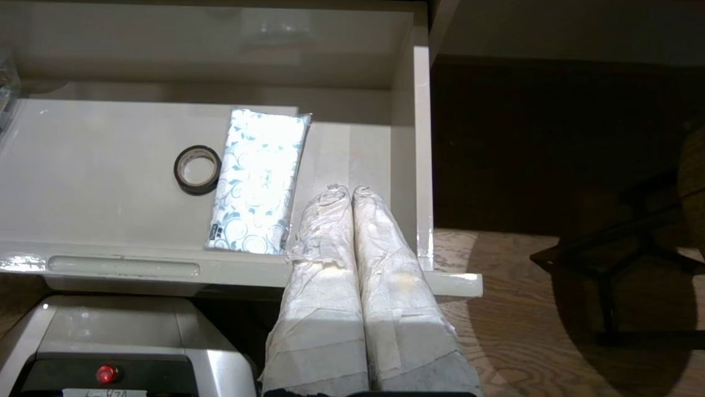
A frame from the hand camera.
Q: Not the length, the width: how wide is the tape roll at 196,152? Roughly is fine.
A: 0.06 meters
